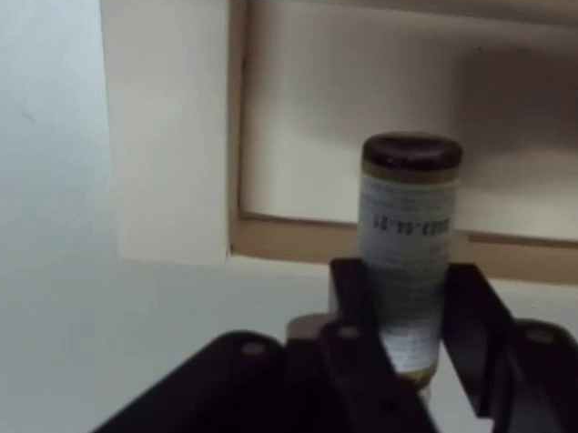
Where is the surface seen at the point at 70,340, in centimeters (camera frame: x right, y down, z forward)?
(-8.9, 5.1, 27.2)

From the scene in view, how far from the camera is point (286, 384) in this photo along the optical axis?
0.119 m

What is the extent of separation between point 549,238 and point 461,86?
0.065 m

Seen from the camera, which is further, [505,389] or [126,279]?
[126,279]

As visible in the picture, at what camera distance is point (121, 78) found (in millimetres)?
190

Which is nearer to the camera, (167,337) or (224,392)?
(224,392)

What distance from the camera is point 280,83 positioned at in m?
0.208

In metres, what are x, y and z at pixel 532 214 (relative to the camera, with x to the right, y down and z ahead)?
(0.082, -0.001, 0.226)

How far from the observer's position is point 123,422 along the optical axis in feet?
0.324

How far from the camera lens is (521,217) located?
0.227 metres

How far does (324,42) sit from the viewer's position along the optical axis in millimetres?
201

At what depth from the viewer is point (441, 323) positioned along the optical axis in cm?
16.8

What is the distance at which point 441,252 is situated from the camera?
163 millimetres

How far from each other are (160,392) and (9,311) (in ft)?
0.604

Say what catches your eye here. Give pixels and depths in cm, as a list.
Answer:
- pale bottle [409,215]: 15.7 cm
- tray [170,128]: 19.7 cm

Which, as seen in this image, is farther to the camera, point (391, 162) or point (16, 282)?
point (16, 282)

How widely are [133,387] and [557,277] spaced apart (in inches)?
6.92
